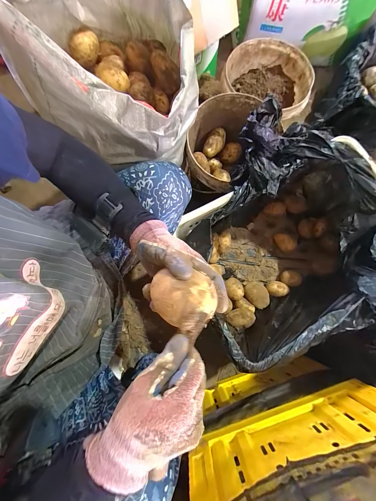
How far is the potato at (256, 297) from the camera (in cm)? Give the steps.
Edges: (257, 282), (257, 309)
Real size ≈ 9.0 cm
Size in pixels = 309 - 282 = 27 px
Focal length ≈ 210 px
Distance from the camera = focal length * real size / size in pixels = 210 * 9.0 / 27 = 70.0 cm
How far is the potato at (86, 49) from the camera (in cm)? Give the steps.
Edges: (87, 29), (87, 70)
Real size ≈ 8.1 cm
Size in pixels = 70 - 29 = 41 px
Distance from the camera = focal length * real size / size in pixels = 210 * 8.1 / 41 = 41.5 cm
